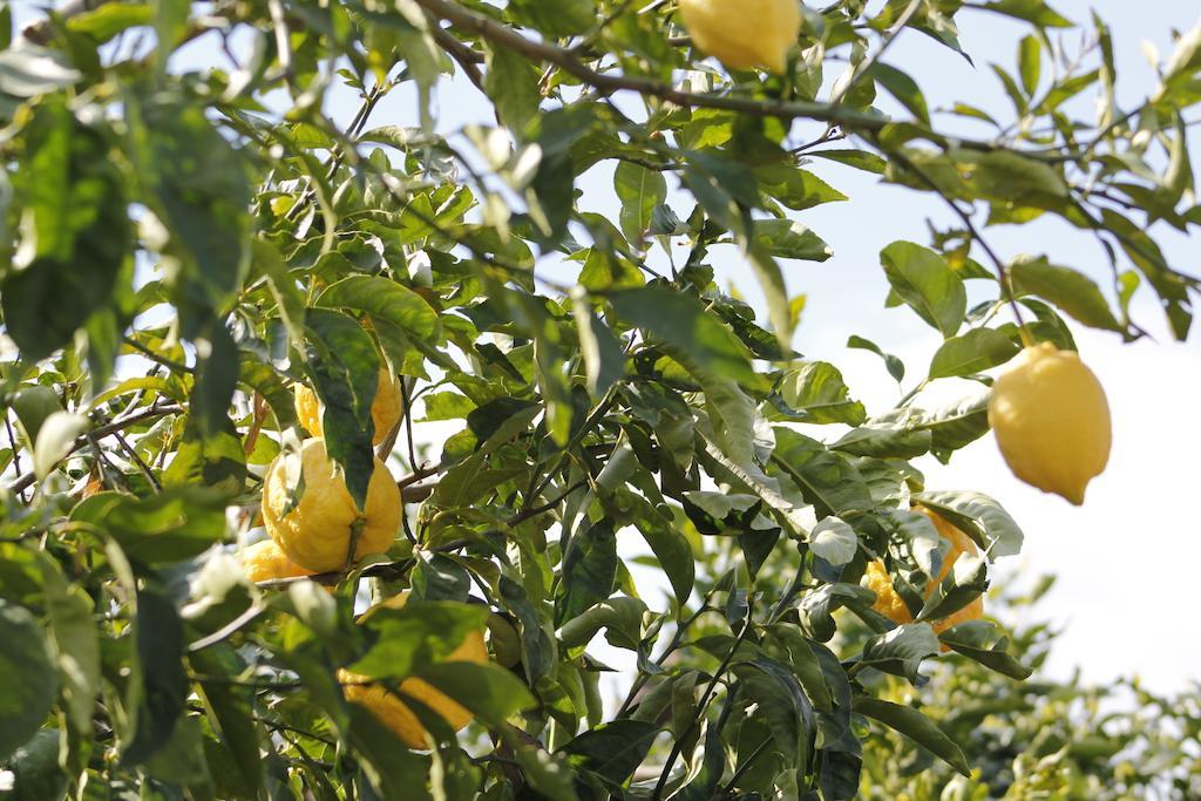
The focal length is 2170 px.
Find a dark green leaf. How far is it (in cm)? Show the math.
Pixel: (686, 331)
Edges: (618, 291), (759, 379)
Apparent span = sqrt((759 - 618)^2 + (379 - 291)^2) = 166 px
Real span: about 8.3 cm
Depth = focal length * real span / apparent span = 2170 * 8.3 / 166 = 108.5 cm
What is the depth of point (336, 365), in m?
1.403
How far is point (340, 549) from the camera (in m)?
1.529
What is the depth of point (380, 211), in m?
1.627
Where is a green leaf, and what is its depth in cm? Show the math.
Pixel: (192, 201)
Edges: (156, 18), (221, 313)
Apparent span = sqrt((221 - 156)^2 + (313 - 18)^2) = 302 px
Real span: about 13.1 cm
Depth = focal length * real span / apparent span = 2170 * 13.1 / 302 = 94.1 cm
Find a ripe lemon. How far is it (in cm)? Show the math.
Pixel: (1051, 420)
Edges: (1031, 347), (1077, 504)
Apparent span = sqrt((1077 - 1031)^2 + (504 - 347)^2) = 164 px
Real span: about 9.3 cm
Depth = focal length * real span / apparent span = 2170 * 9.3 / 164 = 123.1 cm
